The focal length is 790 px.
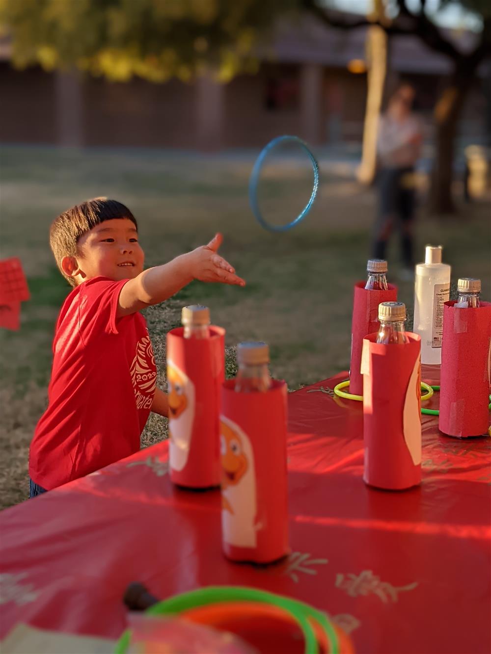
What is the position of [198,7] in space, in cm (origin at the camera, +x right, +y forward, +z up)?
(-46, 776, 313)

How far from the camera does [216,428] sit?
44.8 inches

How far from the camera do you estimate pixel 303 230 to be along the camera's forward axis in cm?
1080

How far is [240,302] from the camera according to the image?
3.27 metres

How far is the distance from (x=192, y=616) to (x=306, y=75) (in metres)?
24.4

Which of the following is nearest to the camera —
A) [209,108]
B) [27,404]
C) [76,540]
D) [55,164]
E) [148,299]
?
[76,540]

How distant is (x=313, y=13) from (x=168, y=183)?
6627 mm

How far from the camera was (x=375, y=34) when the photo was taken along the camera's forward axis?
12523mm

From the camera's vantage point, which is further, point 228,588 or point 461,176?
point 461,176

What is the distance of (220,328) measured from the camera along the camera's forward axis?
3.88 ft

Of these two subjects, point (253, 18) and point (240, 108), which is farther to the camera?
point (240, 108)

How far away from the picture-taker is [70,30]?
8.66m

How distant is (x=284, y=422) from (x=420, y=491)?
34 cm

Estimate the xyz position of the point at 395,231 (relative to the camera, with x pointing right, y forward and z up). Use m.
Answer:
(1.65, 8.69, 1.04)

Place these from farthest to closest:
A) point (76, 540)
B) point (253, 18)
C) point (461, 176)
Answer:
point (461, 176)
point (253, 18)
point (76, 540)

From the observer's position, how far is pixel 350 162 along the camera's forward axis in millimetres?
20031

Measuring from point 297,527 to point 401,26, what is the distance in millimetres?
10056

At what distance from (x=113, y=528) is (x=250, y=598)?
0.27 meters

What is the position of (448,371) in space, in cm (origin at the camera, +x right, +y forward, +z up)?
(35, 139, -8)

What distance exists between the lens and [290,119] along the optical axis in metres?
24.1

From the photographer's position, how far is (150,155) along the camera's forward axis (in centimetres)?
2189

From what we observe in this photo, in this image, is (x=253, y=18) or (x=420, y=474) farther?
(x=253, y=18)

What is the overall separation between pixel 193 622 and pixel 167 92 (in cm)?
2304
